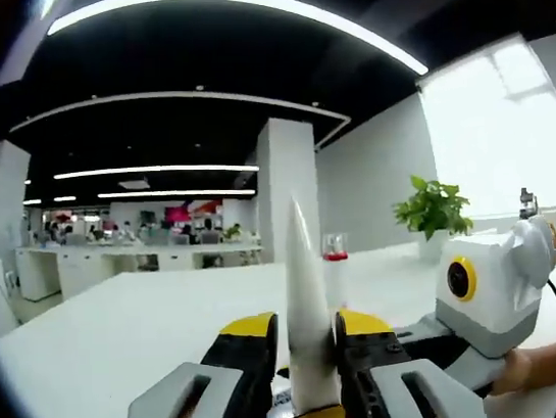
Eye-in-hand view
* **the spot at pixel (462, 168) z distance from camera:** 5.2 ft
* **the spot at pixel (359, 37) camera depth:** 4.5 ft
* **3D distance between the spot at pixel (273, 302) and the spot at pixel (462, 168):** 7.5 ft
* **the spot at pixel (359, 37) to the spot at pixel (293, 176) straight line:** 6.6 ft
* **Euclidean distance the spot at pixel (430, 119) to the spot at pixel (356, 150):** 4.7 ft
* **the spot at pixel (356, 150) depth (from camera):** 10.7 ft
* **the spot at pixel (355, 271) camera distance:** 2.5 ft
